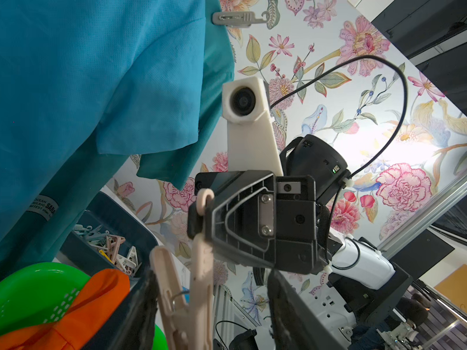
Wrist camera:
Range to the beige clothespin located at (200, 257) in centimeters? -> Approximately 8.4 centimetres.
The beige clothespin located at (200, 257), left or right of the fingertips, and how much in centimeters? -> Left 0.6 centimetres.
